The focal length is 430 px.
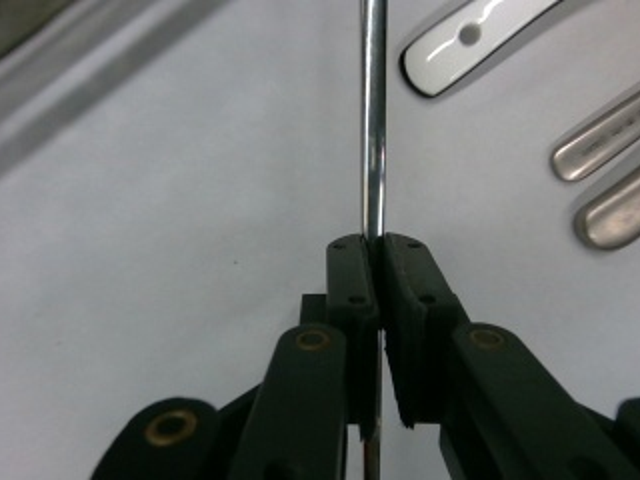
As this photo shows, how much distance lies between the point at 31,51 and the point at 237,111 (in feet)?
0.201

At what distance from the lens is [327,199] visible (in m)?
0.130

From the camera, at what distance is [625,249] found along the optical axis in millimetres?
132

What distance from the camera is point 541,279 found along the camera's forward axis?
0.132 m

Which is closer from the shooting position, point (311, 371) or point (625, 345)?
point (311, 371)

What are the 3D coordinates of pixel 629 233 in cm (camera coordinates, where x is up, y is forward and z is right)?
(0.2, 12.9, 9.6)

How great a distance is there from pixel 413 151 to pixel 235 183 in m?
0.054

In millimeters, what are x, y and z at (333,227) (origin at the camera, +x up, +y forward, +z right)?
(4, 131, 4)

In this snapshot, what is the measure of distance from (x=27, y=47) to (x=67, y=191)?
4.2 centimetres

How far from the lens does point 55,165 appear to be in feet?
0.424

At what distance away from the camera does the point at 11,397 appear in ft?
0.430

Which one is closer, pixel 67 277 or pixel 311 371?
pixel 311 371

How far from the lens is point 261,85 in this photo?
0.129 meters

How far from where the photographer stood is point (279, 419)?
0.053 metres

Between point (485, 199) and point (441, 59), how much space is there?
4.4 centimetres

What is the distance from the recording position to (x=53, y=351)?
13.1cm
